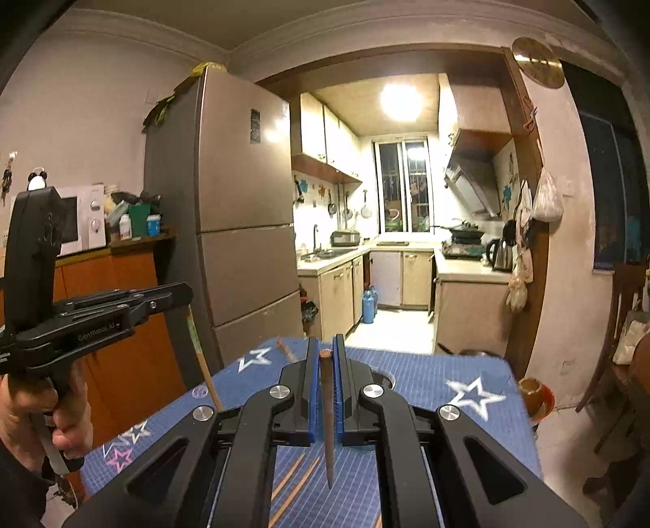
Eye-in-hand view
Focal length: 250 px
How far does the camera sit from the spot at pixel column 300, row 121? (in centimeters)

169.2

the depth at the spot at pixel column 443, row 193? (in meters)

2.889

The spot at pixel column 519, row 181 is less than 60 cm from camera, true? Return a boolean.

False

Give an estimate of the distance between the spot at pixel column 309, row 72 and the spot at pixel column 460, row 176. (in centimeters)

156.7

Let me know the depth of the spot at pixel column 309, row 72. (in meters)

1.155

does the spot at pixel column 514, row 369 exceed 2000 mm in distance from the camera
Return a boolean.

False

